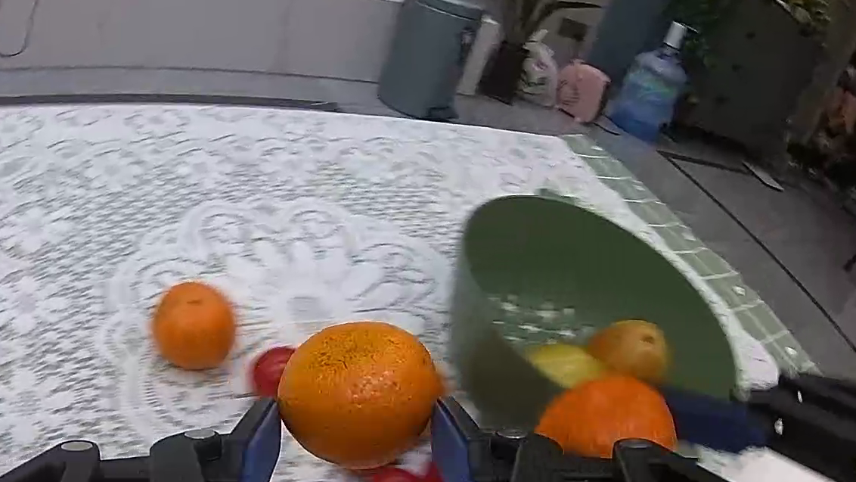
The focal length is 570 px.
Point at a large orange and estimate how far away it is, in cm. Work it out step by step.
Pixel: (360, 387)
Edge pixels: (288, 361), (427, 423)
Span in the image = sqrt((427 - 288)^2 + (423 - 361)^2) = 152 px
Physical span: about 4.0 cm
Depth = focal length * physical span / span in the image = 570 * 4.0 / 152 = 15.0 cm
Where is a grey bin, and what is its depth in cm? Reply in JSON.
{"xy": [440, 19], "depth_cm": 153.6}
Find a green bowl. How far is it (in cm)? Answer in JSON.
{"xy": [545, 268], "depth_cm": 40.0}
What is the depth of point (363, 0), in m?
1.645
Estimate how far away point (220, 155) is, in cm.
47.1
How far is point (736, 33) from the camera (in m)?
2.237
